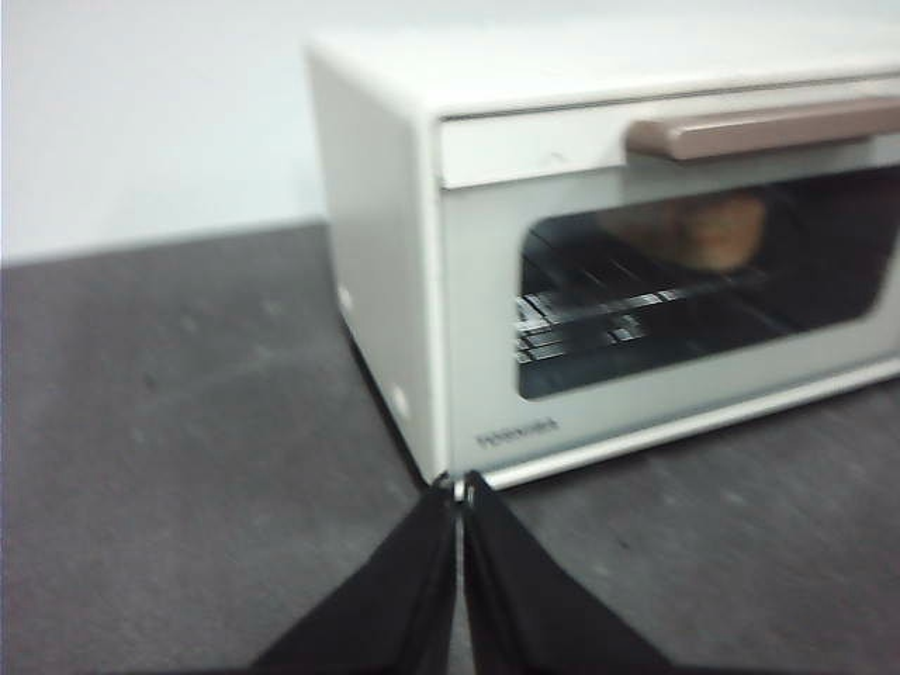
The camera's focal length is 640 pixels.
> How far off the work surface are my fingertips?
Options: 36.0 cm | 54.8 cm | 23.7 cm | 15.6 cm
15.6 cm
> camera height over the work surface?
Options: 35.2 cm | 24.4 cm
24.4 cm
